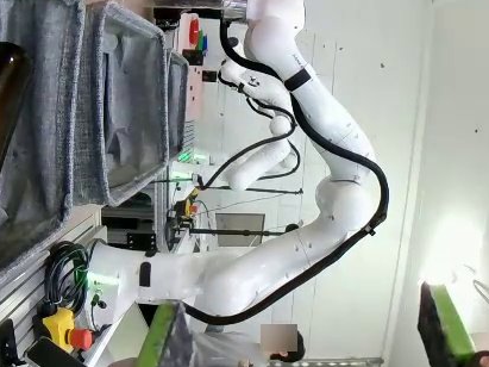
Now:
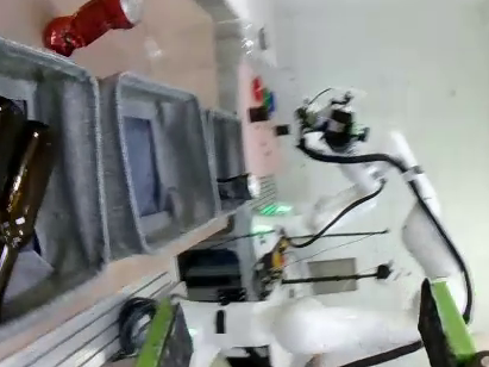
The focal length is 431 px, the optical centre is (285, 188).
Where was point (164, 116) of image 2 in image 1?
[124, 51]
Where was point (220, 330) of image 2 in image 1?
[144, 282]
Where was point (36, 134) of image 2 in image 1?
[13, 59]
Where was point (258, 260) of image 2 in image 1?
[172, 207]
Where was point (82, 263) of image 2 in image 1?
[41, 212]
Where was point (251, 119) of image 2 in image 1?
[184, 62]
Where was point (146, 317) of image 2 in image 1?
[71, 263]
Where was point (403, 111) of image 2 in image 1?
[330, 75]
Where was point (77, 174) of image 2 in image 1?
[47, 110]
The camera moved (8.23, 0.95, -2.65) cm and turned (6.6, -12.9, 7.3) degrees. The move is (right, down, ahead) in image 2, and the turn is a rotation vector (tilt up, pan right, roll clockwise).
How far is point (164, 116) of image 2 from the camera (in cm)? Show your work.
Match in image 1: (124, 51)
Lens distortion: too large to triangulate
Depth by eye ≈ 73.0 cm
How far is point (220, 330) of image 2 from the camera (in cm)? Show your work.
Match in image 1: (144, 282)
Lens distortion: too large to triangulate
Depth by eye ≈ 96.6 cm
